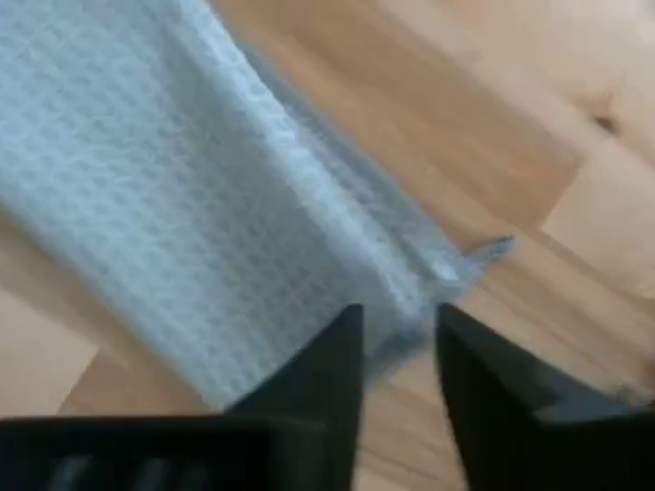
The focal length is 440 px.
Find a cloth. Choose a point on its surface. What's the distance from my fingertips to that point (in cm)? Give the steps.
Where the fingertips would meet: at (404, 323), depth ≈ 10.9 cm
Cloth: at (104, 113), depth ≈ 15.9 cm
Forward = object depth - fingertip depth = 15.9 - 10.9 = 5.0 cm
Right of the fingertips ≈ -10.4 cm
Down from the fingertips ≈ -6.7 cm
Total distance = √(forward² + right² + down²) = √(5.0² + (-10.4)² + (-6.7)²) = 13.3 cm
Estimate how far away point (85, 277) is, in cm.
16.3
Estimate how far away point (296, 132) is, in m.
0.162
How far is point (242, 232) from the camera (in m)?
0.165
